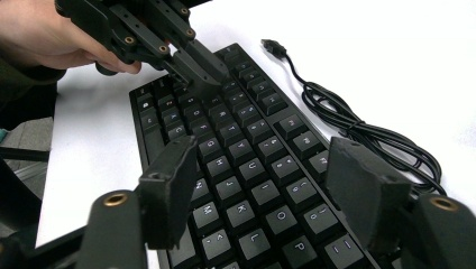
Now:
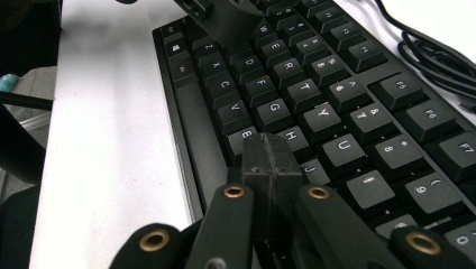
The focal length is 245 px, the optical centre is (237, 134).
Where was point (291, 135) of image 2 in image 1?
[219, 161]
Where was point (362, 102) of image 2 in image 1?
[266, 136]
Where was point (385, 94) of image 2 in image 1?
[282, 129]
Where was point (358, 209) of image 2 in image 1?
[257, 205]
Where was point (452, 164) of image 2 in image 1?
[315, 171]
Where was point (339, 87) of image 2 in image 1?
[253, 127]
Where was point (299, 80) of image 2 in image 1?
[228, 123]
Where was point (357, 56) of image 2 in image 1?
[267, 104]
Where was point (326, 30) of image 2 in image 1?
[249, 87]
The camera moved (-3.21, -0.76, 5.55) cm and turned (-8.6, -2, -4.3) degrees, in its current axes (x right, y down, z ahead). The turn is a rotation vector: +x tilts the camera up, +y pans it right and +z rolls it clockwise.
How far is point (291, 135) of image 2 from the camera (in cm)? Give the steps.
Match in image 1: (219, 161)
Lens distortion: small
With the camera's turn undone = (219, 161) rotated by (8.6, 2, 4.3) degrees = (227, 123)
Shift in x = 227 - 291 = -64 px
Pixels from centre = 227 - 237 = -10 px
Depth = (focal length * move right - pixels from centre * move ahead) / shift = (245 * (-3.21) - (-10) * 5.55) / (-64) = (-786.45 - (-55.5)) / (-64) = -730.95 / (-64) = 11.4 cm
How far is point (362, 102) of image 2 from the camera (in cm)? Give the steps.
Match in image 1: (266, 136)
Lens distortion: small
With the camera's turn undone = (266, 136) rotated by (8.6, 2, 4.3) degrees = (276, 101)
Shift in x = 276 - 362 = -86 px
Pixels from centre = 276 - 237 = 39 px
Depth = (focal length * move right - pixels from centre * move ahead) / shift = (245 * (-3.21) - 39 * 5.55) / (-86) = (-786.45 - 216.45) / (-86) = -1002.9 / (-86) = 11.7 cm
